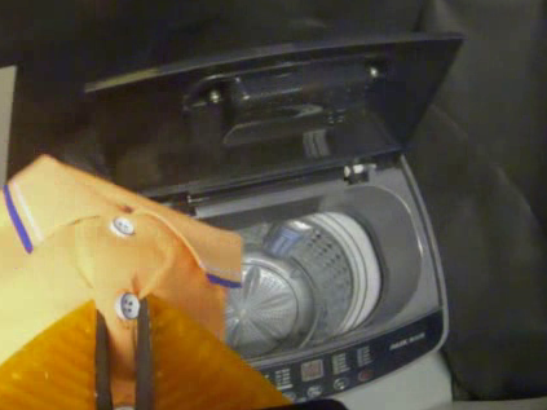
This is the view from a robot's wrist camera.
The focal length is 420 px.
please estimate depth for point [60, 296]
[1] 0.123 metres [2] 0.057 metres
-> [1]
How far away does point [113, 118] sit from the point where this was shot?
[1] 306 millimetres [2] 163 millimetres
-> [1]
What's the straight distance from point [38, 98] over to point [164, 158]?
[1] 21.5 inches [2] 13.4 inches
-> [1]
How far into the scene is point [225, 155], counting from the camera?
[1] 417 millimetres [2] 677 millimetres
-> [1]
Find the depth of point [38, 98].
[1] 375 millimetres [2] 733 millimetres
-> [2]
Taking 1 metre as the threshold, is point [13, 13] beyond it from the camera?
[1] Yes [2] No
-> [2]
